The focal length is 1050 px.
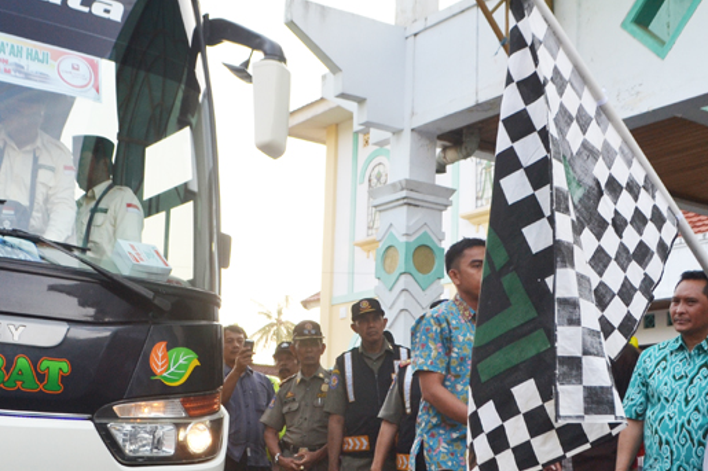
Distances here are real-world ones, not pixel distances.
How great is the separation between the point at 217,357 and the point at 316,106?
72.0 ft

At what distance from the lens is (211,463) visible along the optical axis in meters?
4.56

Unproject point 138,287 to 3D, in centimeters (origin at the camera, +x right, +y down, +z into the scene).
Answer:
(-91, 22, 436)

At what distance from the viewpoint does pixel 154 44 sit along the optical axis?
4949 mm

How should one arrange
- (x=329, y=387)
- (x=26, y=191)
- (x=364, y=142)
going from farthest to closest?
(x=364, y=142), (x=329, y=387), (x=26, y=191)

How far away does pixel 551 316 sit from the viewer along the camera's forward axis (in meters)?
3.68

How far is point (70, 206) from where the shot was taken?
14.5 ft

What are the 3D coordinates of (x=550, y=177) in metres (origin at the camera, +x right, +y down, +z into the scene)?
(0.69, -0.20, 3.75)

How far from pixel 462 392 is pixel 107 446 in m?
1.70

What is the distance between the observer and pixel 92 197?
14.8 ft

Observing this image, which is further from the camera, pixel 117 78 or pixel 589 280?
pixel 117 78

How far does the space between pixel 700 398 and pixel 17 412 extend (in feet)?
9.70

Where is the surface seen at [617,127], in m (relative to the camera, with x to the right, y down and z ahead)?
(0.92, -0.38, 3.74)

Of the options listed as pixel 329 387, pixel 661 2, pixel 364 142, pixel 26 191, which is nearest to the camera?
pixel 26 191

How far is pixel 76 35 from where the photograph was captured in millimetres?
4686

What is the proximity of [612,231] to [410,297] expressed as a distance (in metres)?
5.91

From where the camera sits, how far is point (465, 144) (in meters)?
9.94

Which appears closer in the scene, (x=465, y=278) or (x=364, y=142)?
(x=465, y=278)

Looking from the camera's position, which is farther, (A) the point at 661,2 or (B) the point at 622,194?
(A) the point at 661,2

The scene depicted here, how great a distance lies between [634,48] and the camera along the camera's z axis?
807 cm

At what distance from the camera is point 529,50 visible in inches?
155

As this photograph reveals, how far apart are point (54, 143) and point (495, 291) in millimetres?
2003

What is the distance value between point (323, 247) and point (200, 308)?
23.0m
